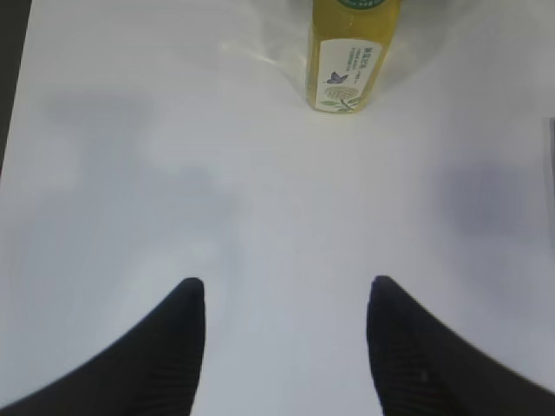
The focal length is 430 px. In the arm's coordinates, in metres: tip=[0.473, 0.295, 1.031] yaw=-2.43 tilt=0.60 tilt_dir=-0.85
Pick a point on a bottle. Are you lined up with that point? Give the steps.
Bottle: pixel (351, 30)
Spot straight below the gripper: (283, 299)
Error right in the image: about 0.045 m
Error up in the image: about 0.179 m
Image right, in the arm's axes = (cos(yaw), sin(yaw)) = (cos(-2.43), sin(-2.43)) = (-0.757, -0.653)
Image up, in the arm's axes = (-sin(yaw), cos(yaw)) = (0.653, -0.757)
Move = error right * image right + error up * image up = 0.045 * (-0.757, -0.653) + 0.179 * (0.653, -0.757) = (0.083, -0.165) m
Goal = tip + move = (0.473, 0.295) + (0.083, -0.165) = (0.556, 0.130) m
Distance to move = sqrt(0.083^2 + (-0.165)^2) = 0.185 m
Lined up (within 0.02 m)? 0.185 >= 0.02, so no
